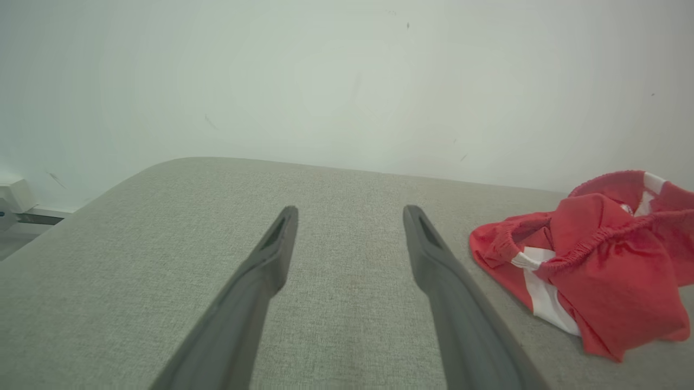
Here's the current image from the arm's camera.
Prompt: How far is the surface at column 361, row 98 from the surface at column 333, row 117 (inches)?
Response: about 2.9 inches

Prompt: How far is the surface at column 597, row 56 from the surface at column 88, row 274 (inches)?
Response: about 35.7 inches

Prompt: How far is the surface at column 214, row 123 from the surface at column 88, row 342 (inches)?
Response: about 20.8 inches

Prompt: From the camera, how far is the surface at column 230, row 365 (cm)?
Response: about 5.5 centimetres

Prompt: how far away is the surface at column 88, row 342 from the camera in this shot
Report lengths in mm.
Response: about 173 millimetres

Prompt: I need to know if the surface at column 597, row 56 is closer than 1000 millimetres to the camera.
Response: yes

